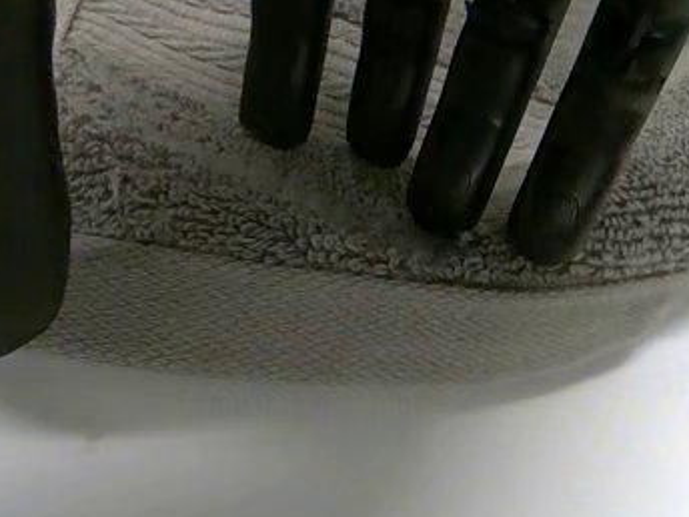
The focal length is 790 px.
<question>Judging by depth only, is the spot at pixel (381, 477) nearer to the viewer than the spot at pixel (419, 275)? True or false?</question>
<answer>True</answer>
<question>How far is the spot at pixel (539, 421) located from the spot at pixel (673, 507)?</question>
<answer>About 0.030 m</answer>
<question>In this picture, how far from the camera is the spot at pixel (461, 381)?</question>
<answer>About 0.149 m</answer>
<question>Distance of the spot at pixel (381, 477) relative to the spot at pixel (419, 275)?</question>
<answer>About 0.040 m</answer>
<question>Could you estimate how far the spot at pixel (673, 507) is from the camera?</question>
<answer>About 0.150 m</answer>
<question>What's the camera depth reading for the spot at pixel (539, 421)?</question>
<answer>About 0.149 m</answer>
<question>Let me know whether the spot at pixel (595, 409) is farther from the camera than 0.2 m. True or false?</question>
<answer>False</answer>
